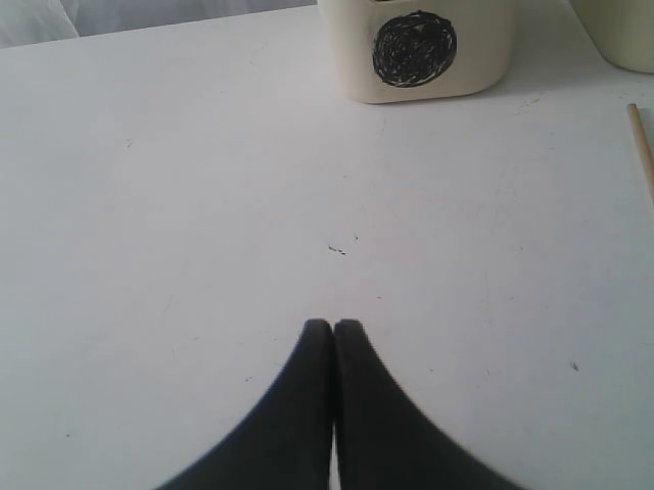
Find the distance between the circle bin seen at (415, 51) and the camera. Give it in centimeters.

38.9 centimeters

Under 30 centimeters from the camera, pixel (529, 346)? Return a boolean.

true

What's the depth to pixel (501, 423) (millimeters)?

224 millimeters

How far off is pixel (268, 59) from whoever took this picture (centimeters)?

55.9 centimeters

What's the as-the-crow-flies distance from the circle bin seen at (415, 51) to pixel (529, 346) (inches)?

9.4 inches

